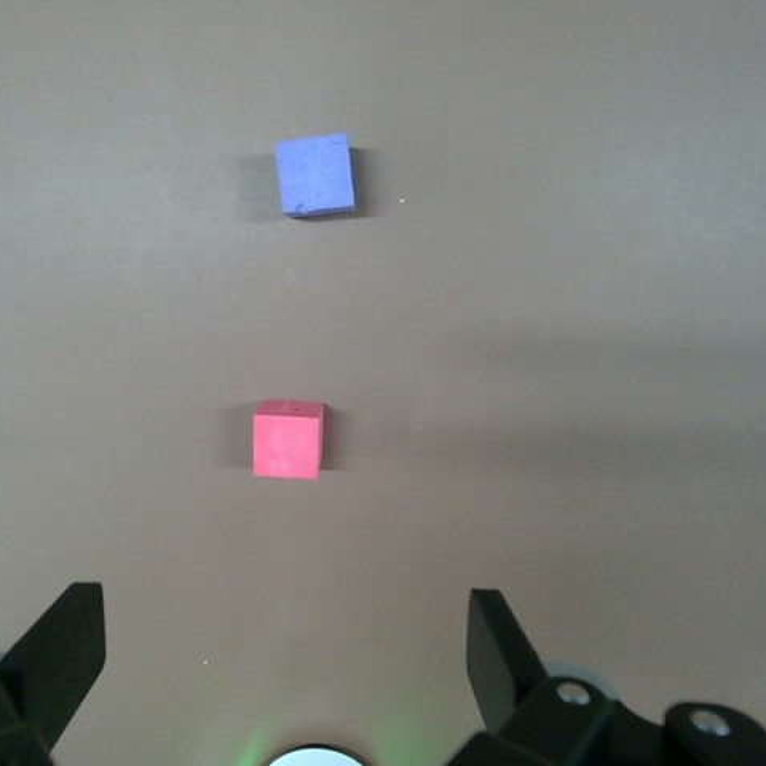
**Question:** Along the approach axis only, how far from the fingertips to the block located at [315, 166], in millimetres? Digits only.
**Answer:** 368

**Question:** Teleop check: in the wrist view, should I jog up or down to line up with the block located at [315, 166], and how far, in millimetres? Digits only. Positive means up.
**Answer:** 216

